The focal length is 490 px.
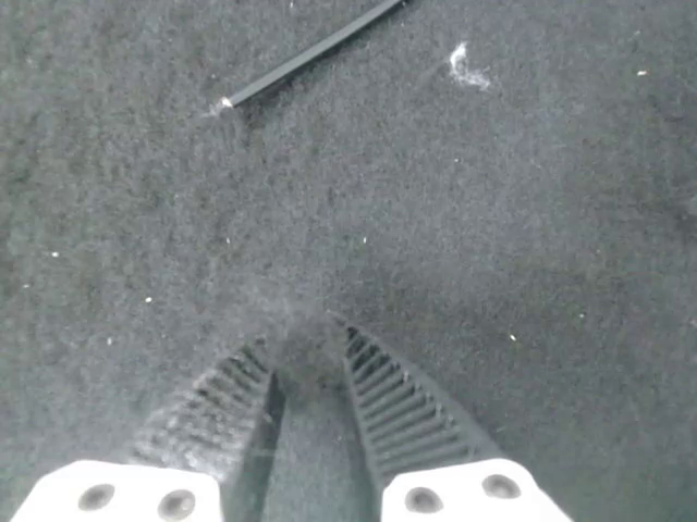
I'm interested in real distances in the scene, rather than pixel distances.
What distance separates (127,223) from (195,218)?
1.9 centimetres

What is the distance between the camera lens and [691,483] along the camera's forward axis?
130 mm

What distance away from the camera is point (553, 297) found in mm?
132

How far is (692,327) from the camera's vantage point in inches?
5.13

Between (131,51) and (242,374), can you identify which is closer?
(242,374)

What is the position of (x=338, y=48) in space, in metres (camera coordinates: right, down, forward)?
(-0.001, -0.057, 0.138)

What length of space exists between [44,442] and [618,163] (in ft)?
0.563

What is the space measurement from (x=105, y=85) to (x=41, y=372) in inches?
3.21

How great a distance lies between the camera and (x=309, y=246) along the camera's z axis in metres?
0.135

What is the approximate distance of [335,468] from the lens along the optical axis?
130mm

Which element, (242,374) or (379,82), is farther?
(379,82)

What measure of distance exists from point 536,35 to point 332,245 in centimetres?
8.0

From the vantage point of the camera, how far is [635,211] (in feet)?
0.432

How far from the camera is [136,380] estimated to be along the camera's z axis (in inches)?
5.30

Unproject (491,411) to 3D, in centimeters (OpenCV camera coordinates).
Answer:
(4.0, 4.2, 13.3)

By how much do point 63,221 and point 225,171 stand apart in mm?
47

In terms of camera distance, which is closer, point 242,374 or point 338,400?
point 242,374

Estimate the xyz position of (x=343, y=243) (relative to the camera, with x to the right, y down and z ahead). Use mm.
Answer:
(0, -3, 135)

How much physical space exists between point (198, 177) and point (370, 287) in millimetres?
56

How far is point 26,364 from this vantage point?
5.35 inches

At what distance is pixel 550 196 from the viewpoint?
13.3 centimetres
